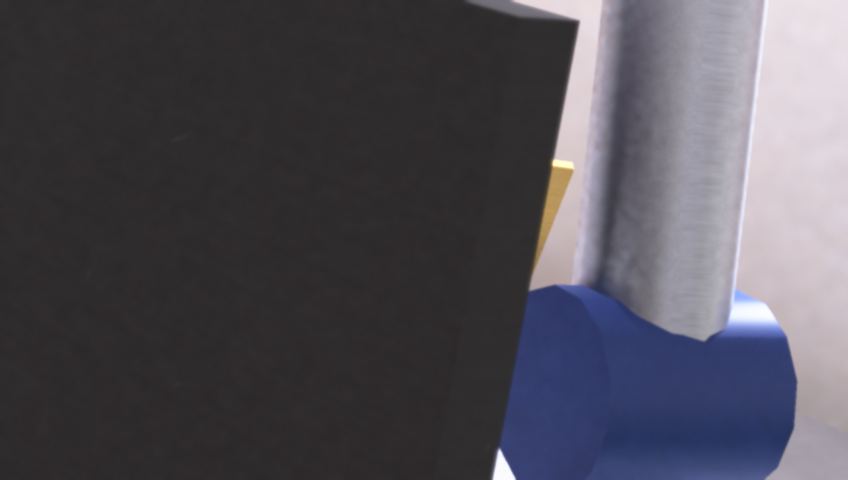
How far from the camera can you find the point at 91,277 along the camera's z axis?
599 mm

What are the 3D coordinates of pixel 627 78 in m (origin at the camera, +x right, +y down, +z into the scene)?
(0.079, -0.063, 0.834)

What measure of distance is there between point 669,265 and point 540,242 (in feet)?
2.201

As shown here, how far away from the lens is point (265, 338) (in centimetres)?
54.4

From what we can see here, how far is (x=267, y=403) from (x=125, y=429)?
6.2 cm

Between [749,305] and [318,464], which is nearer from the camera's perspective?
[318,464]

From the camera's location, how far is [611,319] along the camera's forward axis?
0.828 meters

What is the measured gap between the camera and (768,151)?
1721 millimetres

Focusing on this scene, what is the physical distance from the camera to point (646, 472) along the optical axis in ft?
2.739

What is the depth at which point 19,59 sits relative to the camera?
2.042 feet

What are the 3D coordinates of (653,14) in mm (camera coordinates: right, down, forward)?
(88, -87, 828)

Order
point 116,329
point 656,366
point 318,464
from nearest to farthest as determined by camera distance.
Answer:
point 318,464
point 116,329
point 656,366

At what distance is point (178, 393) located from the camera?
1.875 feet

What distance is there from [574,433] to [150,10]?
0.317 metres

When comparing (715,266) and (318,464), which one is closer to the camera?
(318,464)

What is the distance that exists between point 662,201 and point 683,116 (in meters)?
0.034

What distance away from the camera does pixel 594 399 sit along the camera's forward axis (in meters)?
0.820

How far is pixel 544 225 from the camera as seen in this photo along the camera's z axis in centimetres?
149.4

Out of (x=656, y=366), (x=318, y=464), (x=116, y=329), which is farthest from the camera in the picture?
(x=656, y=366)

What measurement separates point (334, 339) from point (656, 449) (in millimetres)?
329

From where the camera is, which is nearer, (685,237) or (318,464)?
(318,464)

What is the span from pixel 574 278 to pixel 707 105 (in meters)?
0.090

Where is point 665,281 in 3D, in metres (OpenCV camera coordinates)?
(0.094, 0.016, 0.835)
